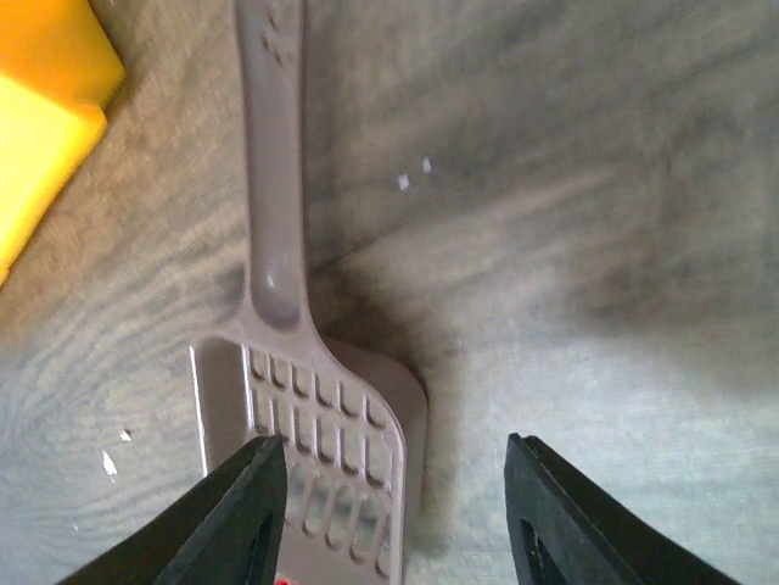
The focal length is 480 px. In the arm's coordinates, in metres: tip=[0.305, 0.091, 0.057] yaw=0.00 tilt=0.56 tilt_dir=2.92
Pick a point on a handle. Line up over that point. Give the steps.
Handle: at (269, 24)
Going straight down, the gripper lands at: (481, 371)
Offset right in the image ~ -0.067 m
Offset up in the image ~ 0.093 m
Image right, in the arm's axes = (cos(yaw), sin(yaw)) = (cos(0.00), sin(0.00)) = (1.000, 0.000)
Image up, in the arm's axes = (-sin(yaw), cos(yaw)) = (0.000, 1.000)
Move = offset right * image right + offset up * image up = -0.067 * (1.000, 0.000) + 0.093 * (0.000, 1.000) = (-0.067, 0.093) m
Target = tip + move = (0.305, 0.091) + (-0.067, 0.093) = (0.238, 0.184) m
Length of the move = sqrt((-0.067)**2 + 0.093**2) = 0.115 m
Already lined up (within 0.02 m)? 0.115 >= 0.02, so no
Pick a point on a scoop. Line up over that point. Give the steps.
Scoop: at (347, 408)
Going straight down, the gripper lands at: (481, 371)
Offset right in the image ~ -0.048 m
Offset up in the image ~ -0.027 m
Image right, in the arm's axes = (cos(yaw), sin(yaw)) = (cos(0.00), sin(0.00)) = (1.000, 0.000)
Image up, in the arm's axes = (-sin(yaw), cos(yaw)) = (0.000, 1.000)
Move = offset right * image right + offset up * image up = -0.048 * (1.000, 0.000) + (-0.027) * (0.000, 1.000) = (-0.048, -0.027) m
Target = tip + move = (0.305, 0.091) + (-0.048, -0.027) = (0.257, 0.064) m
Length of the move = sqrt((-0.048)**2 + (-0.027)**2) = 0.055 m
Already lined up (within 0.02 m)? 0.055 >= 0.02, so no
